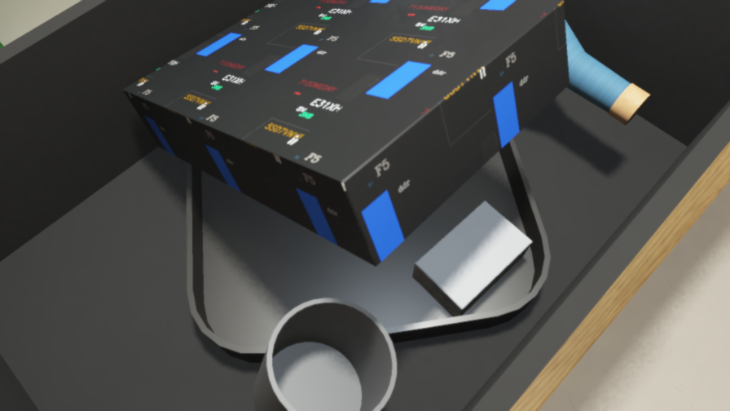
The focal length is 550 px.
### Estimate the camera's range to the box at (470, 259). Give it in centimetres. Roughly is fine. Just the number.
44

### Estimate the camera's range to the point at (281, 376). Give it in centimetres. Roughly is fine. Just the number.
39

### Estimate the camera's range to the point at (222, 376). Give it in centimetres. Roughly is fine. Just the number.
44

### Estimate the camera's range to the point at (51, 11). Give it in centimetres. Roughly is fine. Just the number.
154

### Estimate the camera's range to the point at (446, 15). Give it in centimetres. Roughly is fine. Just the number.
37

